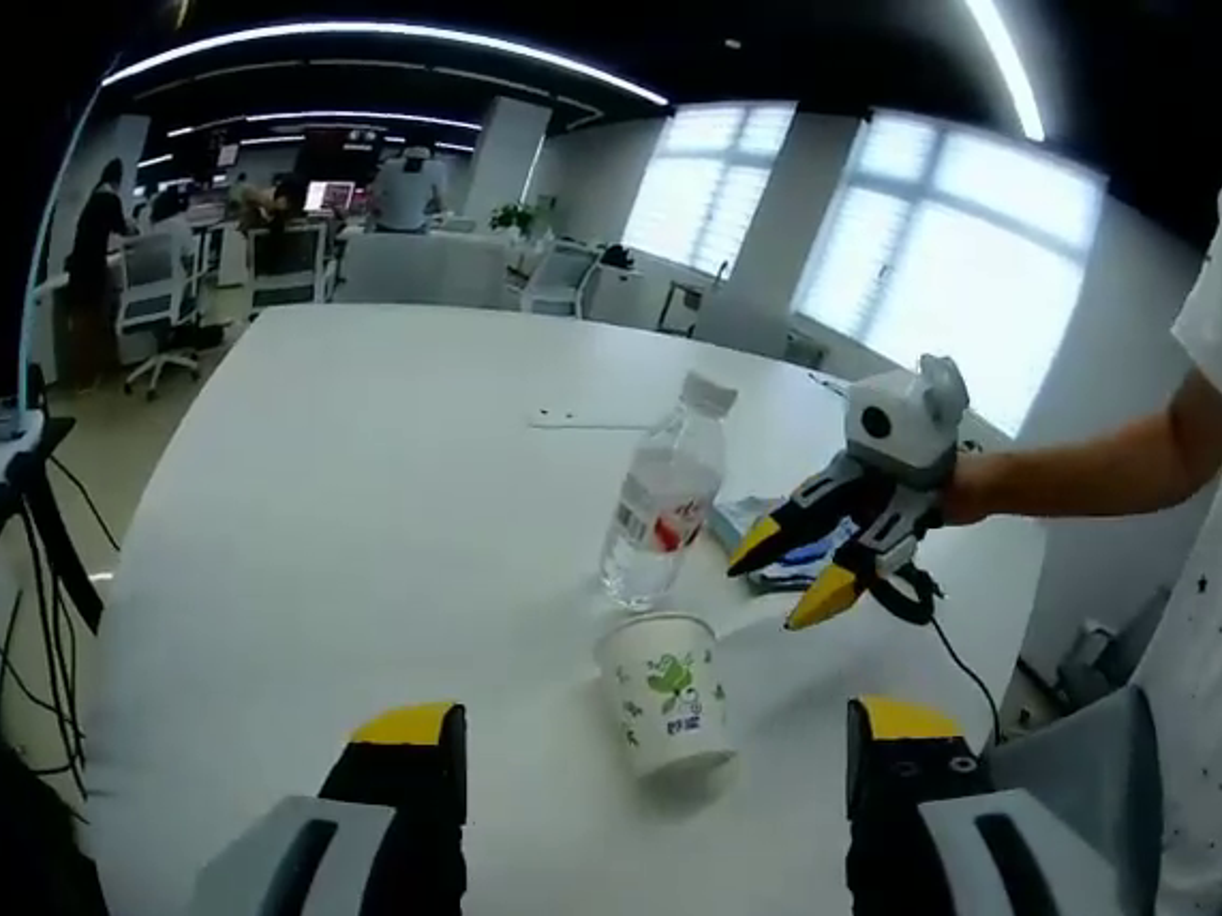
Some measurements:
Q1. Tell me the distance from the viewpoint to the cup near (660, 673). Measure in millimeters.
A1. About 219 millimeters

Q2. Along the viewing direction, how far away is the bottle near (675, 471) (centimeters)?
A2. About 27.0 centimeters

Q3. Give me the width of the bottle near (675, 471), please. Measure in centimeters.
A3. About 5.5 centimeters

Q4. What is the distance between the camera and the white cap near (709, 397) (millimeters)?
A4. About 254 millimeters

